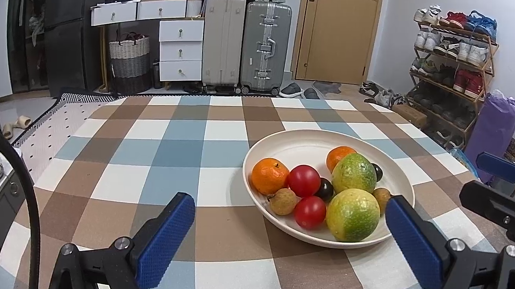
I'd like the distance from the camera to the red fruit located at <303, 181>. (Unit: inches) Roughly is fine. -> 11 inches
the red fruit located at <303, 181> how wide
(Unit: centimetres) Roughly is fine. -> 4 centimetres
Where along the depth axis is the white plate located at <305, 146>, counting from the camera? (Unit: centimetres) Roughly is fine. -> 39 centimetres
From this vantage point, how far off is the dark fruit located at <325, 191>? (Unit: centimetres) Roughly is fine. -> 28 centimetres
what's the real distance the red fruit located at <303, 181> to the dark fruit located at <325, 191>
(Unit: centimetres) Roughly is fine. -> 4 centimetres
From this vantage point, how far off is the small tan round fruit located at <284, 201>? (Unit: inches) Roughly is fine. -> 10 inches
